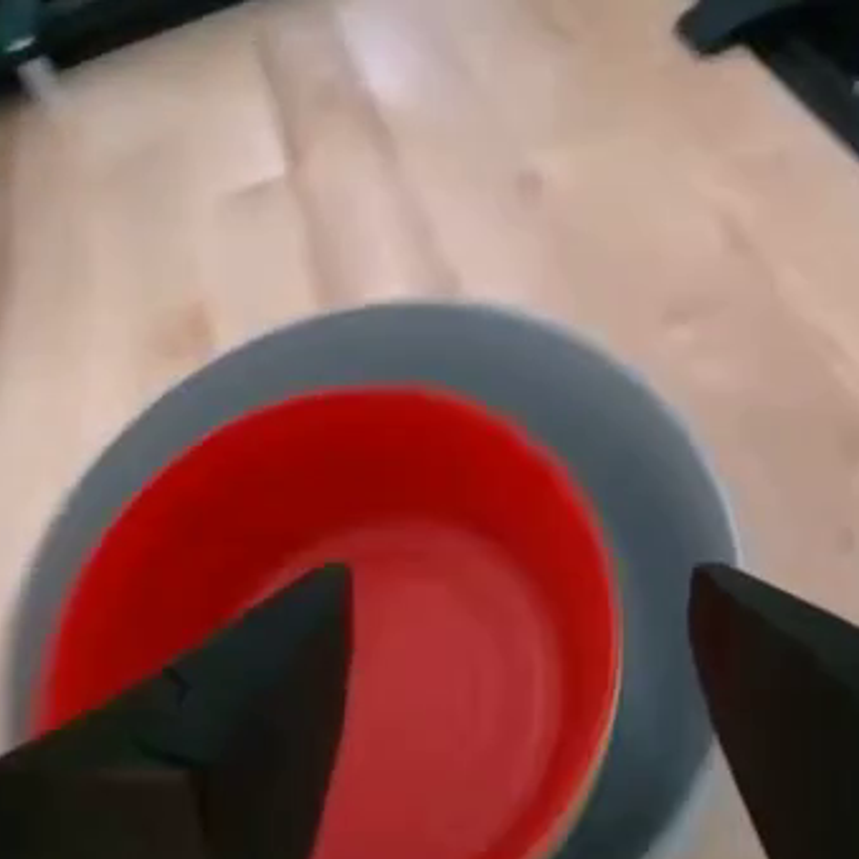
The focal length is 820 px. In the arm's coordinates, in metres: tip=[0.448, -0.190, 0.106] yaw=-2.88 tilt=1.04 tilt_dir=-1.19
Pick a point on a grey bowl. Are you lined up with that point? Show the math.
Grey bowl: at (482, 353)
Going straight down, the gripper lands at: (586, 828)
Gap right in the image: about -0.011 m
Gap up in the image: about 0.092 m
Image right, in the arm's axes = (cos(yaw), sin(yaw)) = (cos(-2.88), sin(-2.88)) = (-0.966, -0.259)
Image up, in the arm's axes = (-sin(yaw), cos(yaw)) = (0.259, -0.966)
Move = gap right * image right + gap up * image up = -0.011 * (-0.966, -0.259) + 0.092 * (0.259, -0.966) = (0.034, -0.086) m
Target = tip + move = (0.448, -0.190) + (0.034, -0.086) = (0.482, -0.276) m
Distance to move = sqrt(0.034^2 + (-0.086)^2) = 0.092 m
Lined up (within 0.02 m)? 0.092 >= 0.02, so no
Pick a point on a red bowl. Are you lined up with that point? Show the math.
Red bowl: at (381, 480)
Going straight down, the gripper lands at: (586, 828)
Gap right in the image: about -0.039 m
Gap up in the image: about 0.070 m
Image right, in the arm's axes = (cos(yaw), sin(yaw)) = (cos(-2.88), sin(-2.88)) = (-0.966, -0.259)
Image up, in the arm's axes = (-sin(yaw), cos(yaw)) = (0.259, -0.966)
Move = gap right * image right + gap up * image up = -0.039 * (-0.966, -0.259) + 0.070 * (0.259, -0.966) = (0.056, -0.058) m
Target = tip + move = (0.448, -0.190) + (0.056, -0.058) = (0.504, -0.248) m
Distance to move = sqrt(0.056^2 + (-0.058)^2) = 0.081 m
Lined up (within 0.02 m)? 0.081 >= 0.02, so no
